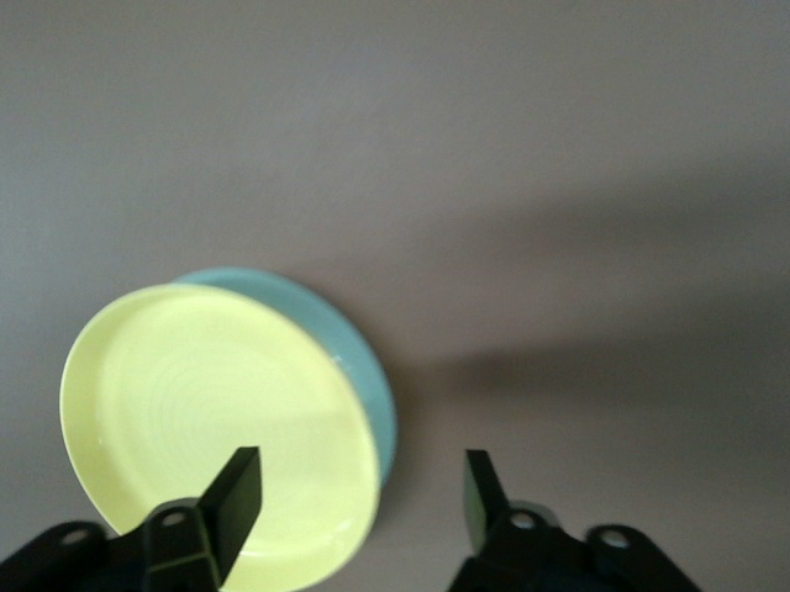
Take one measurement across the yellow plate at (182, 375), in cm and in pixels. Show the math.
True span ≈ 19.1 cm
Opposite edges: (70, 352), (373, 517)
Span in the image = √((373 − 70)² + (517 − 352)²) = 345 px
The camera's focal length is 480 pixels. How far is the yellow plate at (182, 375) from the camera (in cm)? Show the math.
Distance from the camera = focal length × true span / span in the image = 480 × 19.1 / 345 = 26.6 cm
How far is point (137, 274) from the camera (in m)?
0.284
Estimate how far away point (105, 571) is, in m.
0.102
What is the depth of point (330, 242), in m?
0.254
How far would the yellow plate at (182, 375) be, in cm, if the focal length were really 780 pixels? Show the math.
Distance from the camera = focal length × true span / span in the image = 780 × 19.1 / 345 = 43.2 cm
